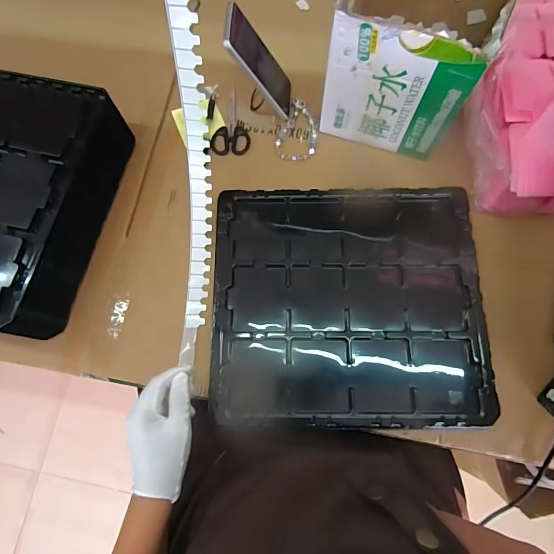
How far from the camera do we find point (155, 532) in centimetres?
37.2

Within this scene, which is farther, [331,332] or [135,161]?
[135,161]

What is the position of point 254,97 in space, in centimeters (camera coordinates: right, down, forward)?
(-3.8, -30.4, 62.4)

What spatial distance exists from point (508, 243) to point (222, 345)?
0.444m

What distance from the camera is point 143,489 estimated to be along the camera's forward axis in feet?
1.265

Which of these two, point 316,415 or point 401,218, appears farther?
point 401,218

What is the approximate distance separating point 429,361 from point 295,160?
14.19 inches

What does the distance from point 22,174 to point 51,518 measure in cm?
118.0

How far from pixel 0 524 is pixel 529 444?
1741mm

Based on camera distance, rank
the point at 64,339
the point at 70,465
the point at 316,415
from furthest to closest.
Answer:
the point at 70,465 → the point at 64,339 → the point at 316,415

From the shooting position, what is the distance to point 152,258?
55.8 cm

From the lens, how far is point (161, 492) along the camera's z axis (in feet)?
1.246

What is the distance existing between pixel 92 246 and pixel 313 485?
0.450 m

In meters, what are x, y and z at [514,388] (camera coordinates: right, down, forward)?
(0.321, 0.150, 0.498)

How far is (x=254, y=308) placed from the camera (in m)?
0.524

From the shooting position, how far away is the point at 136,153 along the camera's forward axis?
60.8 cm

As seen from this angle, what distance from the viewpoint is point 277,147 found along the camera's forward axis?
23.55 inches

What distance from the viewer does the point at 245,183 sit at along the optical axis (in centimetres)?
57.1

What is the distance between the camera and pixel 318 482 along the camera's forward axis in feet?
1.211

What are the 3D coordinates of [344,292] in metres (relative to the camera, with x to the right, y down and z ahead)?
(0.097, 0.022, 0.528)

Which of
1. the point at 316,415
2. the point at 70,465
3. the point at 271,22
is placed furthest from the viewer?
the point at 70,465

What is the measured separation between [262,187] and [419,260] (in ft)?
0.844
